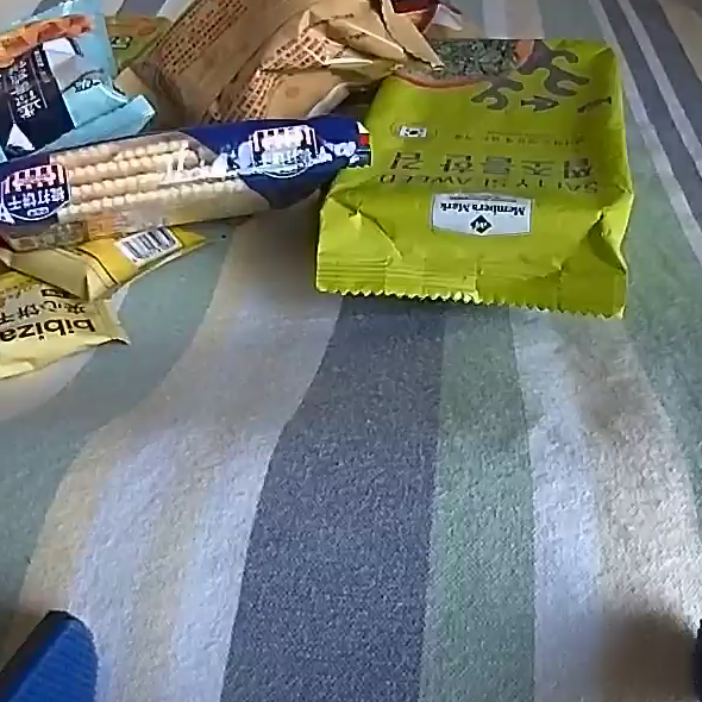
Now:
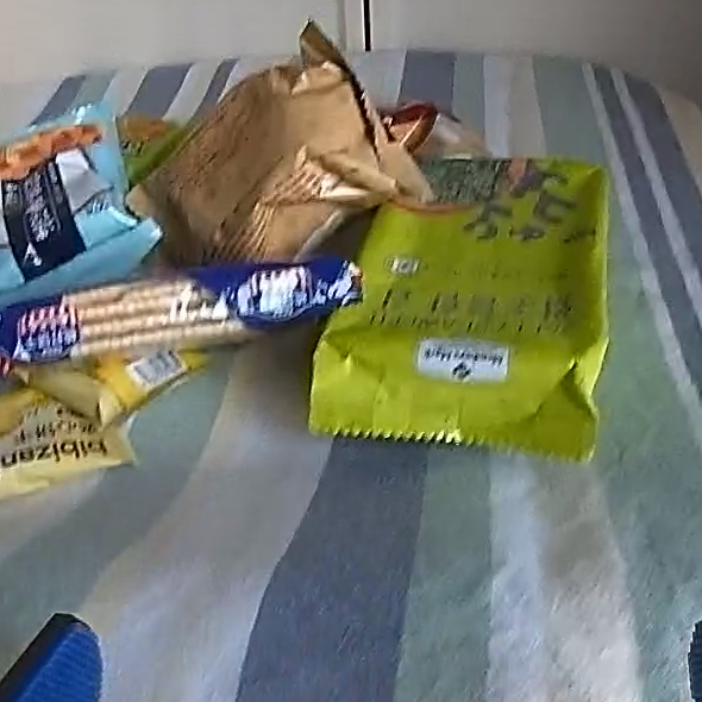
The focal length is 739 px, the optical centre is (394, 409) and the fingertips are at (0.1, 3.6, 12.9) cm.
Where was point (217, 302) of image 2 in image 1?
[215, 161]
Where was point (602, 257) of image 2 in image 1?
[620, 123]
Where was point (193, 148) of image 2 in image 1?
[188, 23]
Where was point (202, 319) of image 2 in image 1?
[200, 178]
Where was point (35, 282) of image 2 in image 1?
[19, 157]
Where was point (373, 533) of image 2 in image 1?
[391, 391]
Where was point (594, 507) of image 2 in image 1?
[628, 366]
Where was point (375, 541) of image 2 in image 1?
[394, 399]
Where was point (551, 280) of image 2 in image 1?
[567, 144]
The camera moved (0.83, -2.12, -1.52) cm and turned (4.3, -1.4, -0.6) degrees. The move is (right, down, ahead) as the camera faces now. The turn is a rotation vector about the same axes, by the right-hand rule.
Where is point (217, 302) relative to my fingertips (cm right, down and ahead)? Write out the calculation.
In image 1: (215, 161)
Lens distortion: too large to triangulate
Depth ≈ 19.9 cm
Right of the camera = (x - centre x) · depth / focal length = (217 - 394) · 19.9 / 739 = -4.8 cm
Down from the camera = (y - centre y) · depth / focal length = (302 - 409) · 19.9 / 739 = -2.9 cm
Offset = (right, down, depth) - fingertips = (-4.8, -2.9, 19.9) - (0.1, 3.6, 12.9) = (-4.9, -6.5, 7.0) cm
Between the fingers? no
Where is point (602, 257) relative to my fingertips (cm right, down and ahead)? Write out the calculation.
In image 1: (620, 123)
Lens distortion: too large to triangulate
Depth ≈ 21.5 cm
Right of the camera ≈ 6.3 cm
Down from the camera ≈ -4.6 cm
Offset = (right, down, depth) - fingertips = (6.3, -4.6, 21.5) - (0.1, 3.6, 12.9) = (6.2, -8.2, 8.6) cm
Between the fingers? no
